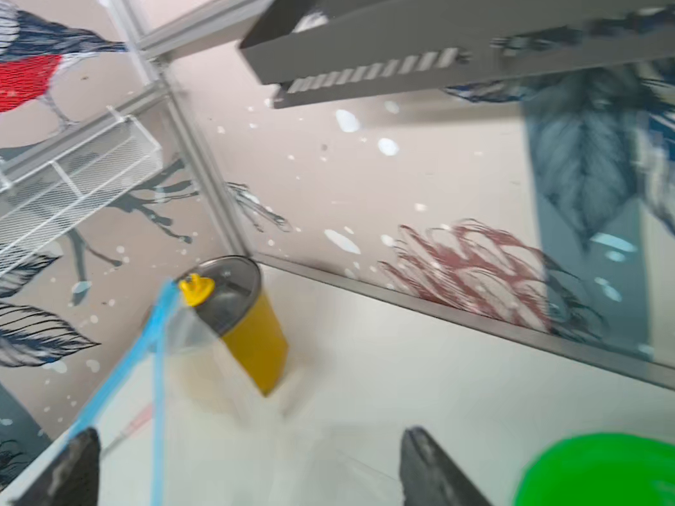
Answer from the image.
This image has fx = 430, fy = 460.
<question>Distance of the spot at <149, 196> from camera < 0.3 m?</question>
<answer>no</answer>
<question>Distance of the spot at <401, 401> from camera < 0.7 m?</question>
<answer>yes</answer>
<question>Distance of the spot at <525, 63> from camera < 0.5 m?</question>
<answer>yes</answer>
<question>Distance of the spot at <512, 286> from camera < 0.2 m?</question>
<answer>no</answer>
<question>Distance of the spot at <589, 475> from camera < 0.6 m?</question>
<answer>yes</answer>
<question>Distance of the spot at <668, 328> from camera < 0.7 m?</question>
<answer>yes</answer>
